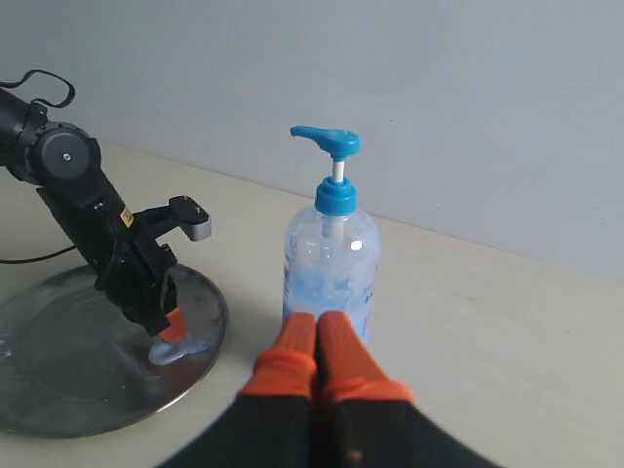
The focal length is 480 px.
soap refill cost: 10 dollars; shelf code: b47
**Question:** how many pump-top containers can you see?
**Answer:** there's just one.

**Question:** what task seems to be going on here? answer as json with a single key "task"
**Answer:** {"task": "seems to be wiping or cleaning a dark round plate"}

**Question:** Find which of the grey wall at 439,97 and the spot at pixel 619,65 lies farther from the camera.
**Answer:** the grey wall at 439,97

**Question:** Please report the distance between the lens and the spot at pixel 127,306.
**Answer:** 17.8 in

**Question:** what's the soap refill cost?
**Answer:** 10 dollars

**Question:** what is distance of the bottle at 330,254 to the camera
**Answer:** 16.0 in

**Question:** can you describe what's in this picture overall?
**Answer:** a clear bottle with a blue pump top stands on a pale surface in front of a plain light grey wall. to the left, a black robot arm with an orange fingertip reaches down to a pale bluish patch on a dark round plate. the camera's own gripper, with orange tips, is blurry at the bottom.

